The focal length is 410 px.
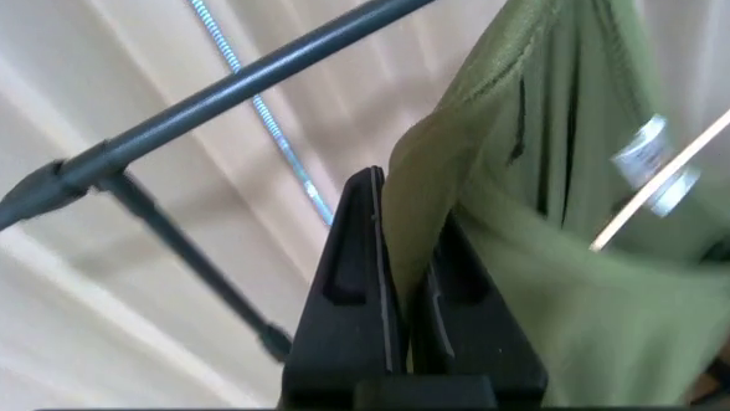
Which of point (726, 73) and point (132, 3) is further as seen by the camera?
point (726, 73)

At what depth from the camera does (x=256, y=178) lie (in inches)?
23.58

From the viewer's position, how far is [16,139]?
47.5 cm

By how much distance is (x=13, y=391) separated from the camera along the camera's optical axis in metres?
0.70

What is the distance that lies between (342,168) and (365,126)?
80 mm

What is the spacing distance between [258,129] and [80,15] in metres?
0.23

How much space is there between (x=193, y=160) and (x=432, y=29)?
385 mm

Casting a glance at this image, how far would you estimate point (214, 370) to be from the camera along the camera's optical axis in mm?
840

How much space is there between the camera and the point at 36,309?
617mm

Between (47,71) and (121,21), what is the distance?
10.9 centimetres

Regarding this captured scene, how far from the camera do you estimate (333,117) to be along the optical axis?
58.2 centimetres

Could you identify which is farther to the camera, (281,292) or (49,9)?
(281,292)

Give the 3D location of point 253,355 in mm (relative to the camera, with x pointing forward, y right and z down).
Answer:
(863, -240, 322)

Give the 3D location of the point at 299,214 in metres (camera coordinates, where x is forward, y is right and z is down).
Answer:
(0.665, -0.108, 0.014)

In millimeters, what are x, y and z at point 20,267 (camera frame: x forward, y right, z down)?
(568, -497, 90)

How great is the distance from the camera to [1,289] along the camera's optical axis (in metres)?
0.58

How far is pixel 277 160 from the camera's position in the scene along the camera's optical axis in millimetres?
590

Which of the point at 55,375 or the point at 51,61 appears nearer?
the point at 51,61

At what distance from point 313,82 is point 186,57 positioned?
0.526ft

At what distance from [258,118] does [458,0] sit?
0.32 metres

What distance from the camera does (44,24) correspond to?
424 mm
